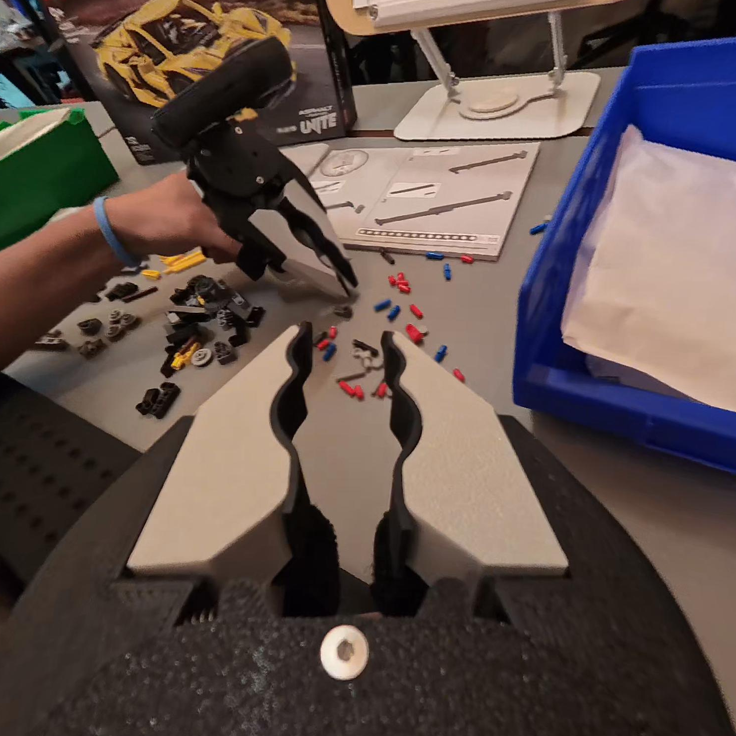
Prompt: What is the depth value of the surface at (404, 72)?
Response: 77.6 in

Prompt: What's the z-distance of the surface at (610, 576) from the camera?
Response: 2.5 in

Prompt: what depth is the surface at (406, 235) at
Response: 15.8 in

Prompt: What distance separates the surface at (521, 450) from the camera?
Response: 3.4 in

